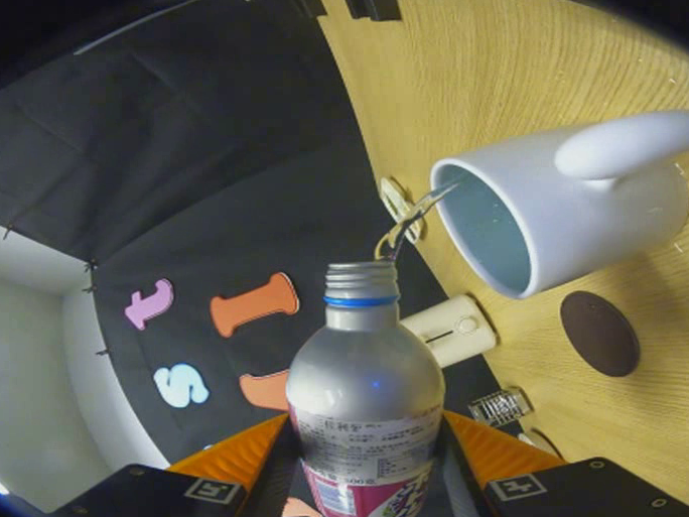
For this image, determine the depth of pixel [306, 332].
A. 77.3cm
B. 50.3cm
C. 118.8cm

A

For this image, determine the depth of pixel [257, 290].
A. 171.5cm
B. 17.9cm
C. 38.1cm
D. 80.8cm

D

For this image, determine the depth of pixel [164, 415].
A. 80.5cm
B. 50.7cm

A

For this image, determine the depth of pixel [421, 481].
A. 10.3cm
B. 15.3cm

A

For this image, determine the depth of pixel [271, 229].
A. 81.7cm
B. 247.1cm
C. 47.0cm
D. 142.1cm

A

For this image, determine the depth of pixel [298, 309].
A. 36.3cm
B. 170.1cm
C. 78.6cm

C

